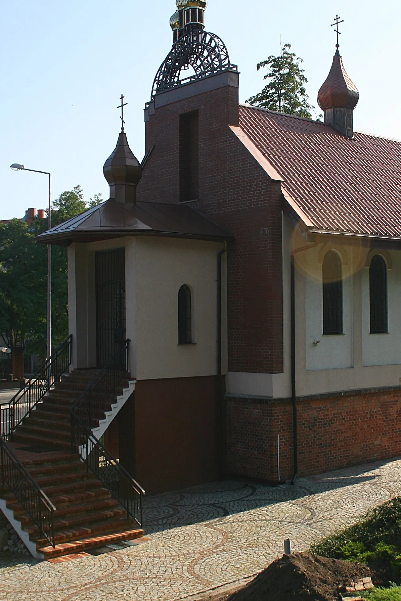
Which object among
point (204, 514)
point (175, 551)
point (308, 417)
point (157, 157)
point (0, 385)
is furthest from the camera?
point (0, 385)

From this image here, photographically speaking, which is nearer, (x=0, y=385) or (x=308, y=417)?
(x=308, y=417)

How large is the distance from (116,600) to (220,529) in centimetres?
364

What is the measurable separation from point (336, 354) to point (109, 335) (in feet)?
18.2

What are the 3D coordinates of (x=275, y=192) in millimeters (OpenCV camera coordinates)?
(1704, -2457, 17037)

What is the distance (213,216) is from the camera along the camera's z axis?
18.5 metres

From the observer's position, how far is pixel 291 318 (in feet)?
56.0

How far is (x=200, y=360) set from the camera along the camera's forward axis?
56.7ft

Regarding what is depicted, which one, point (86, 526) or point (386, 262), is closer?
point (86, 526)

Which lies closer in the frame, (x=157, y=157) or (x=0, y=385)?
(x=157, y=157)

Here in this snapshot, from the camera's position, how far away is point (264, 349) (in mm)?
16973

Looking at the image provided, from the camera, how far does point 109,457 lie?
46.6 ft

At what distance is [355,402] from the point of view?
1857 cm

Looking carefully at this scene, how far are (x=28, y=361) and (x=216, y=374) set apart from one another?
166ft

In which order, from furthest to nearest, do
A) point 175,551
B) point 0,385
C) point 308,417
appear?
point 0,385
point 308,417
point 175,551

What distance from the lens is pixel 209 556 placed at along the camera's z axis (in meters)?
11.8

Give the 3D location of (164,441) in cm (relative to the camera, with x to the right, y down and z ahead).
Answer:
(-79, 308, 1645)

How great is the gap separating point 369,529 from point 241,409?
660 centimetres

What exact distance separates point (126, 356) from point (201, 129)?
6.45 metres

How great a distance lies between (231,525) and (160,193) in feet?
32.6

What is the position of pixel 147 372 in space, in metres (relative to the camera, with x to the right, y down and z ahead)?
(-1.14, 1.56, 16.20)

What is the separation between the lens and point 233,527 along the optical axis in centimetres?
1342

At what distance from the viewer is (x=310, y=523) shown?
1345cm
